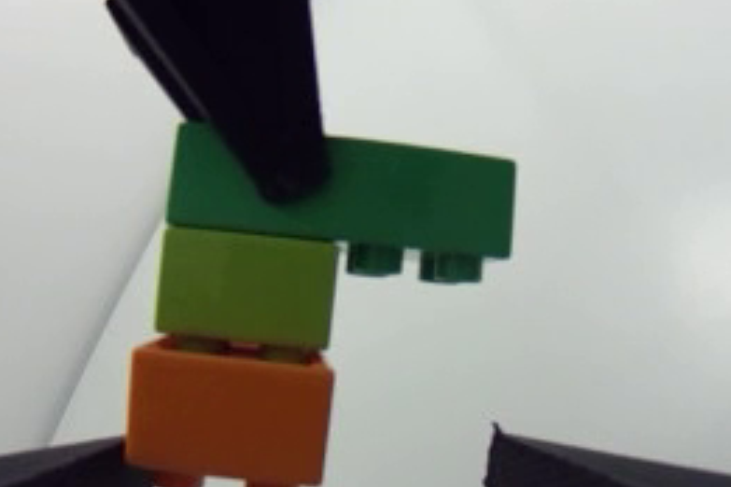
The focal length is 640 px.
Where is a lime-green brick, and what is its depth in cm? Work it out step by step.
Location: (247, 286)
Edge pixels: (162, 279), (332, 296)
Size in the image = √((332 − 162)² + (296 − 279)²) = 171 px
Actual size ≈ 2.9 cm
Distance from the camera = focal length × actual size ÷ size in the image = 640 × 2.9 ÷ 171 = 10.9 cm
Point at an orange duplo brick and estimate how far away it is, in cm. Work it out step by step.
Location: (228, 412)
Edge pixels: (129, 409), (327, 431)
Size in the image = √((327 − 129)² + (431 − 409)²) = 199 px
Actual size ≈ 3.2 cm
Distance from the camera = focal length × actual size ÷ size in the image = 640 × 3.2 ÷ 199 = 10.3 cm
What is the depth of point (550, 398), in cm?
27.1
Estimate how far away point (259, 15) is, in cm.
10.0
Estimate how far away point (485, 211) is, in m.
0.11
